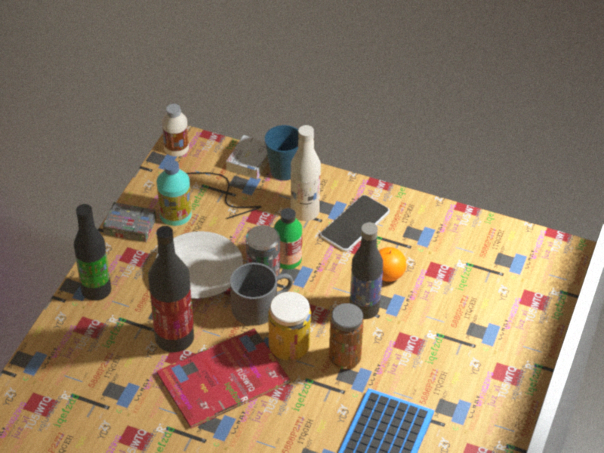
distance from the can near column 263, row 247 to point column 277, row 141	1.2 ft.
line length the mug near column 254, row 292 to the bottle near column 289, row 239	0.4 ft.
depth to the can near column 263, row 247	8.7 ft.
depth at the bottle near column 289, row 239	8.9 ft.
